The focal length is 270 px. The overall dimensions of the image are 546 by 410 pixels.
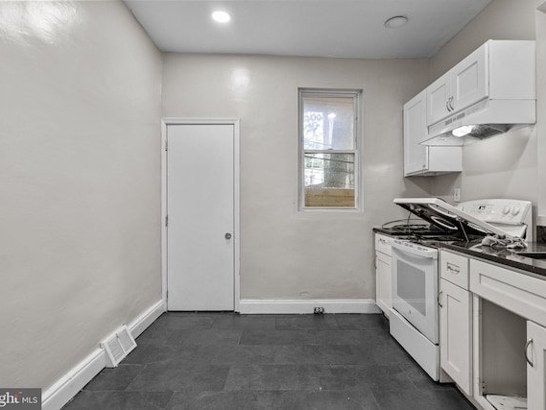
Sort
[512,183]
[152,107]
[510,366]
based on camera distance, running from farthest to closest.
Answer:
1. [152,107]
2. [512,183]
3. [510,366]

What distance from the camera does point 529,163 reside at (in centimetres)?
187

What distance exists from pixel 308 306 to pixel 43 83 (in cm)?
293

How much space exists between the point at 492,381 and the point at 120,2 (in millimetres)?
3774

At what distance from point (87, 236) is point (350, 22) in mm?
2863

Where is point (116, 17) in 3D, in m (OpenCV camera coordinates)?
(-1.28, -1.53, 2.27)

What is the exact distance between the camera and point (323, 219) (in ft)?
10.4

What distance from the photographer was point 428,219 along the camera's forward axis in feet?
7.47

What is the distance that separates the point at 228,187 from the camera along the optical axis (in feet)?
10.3

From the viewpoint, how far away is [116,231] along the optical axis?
226cm

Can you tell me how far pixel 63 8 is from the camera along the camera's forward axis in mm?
1723

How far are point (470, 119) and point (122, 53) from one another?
280 cm

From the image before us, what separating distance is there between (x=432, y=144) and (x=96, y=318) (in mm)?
3169

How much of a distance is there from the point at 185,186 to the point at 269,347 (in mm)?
1923

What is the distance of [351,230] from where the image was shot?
3149 mm

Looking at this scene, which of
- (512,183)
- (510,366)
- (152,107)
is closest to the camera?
(510,366)

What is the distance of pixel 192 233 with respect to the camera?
317 cm

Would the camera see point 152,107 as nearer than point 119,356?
No

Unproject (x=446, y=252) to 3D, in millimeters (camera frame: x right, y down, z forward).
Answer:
(1154, 312, 1760)

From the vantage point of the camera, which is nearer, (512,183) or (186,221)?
(512,183)

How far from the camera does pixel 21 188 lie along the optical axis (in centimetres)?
145

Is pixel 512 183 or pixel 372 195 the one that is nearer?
pixel 512 183

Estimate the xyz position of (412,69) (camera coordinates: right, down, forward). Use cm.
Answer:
(165, -160, 315)
